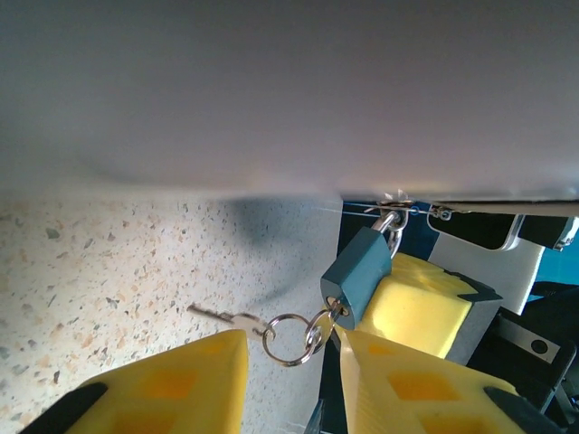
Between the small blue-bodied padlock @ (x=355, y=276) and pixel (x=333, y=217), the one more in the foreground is the small blue-bodied padlock @ (x=355, y=276).
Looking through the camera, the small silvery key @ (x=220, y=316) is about 0.198 metres away.
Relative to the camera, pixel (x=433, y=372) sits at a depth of 0.068 metres.
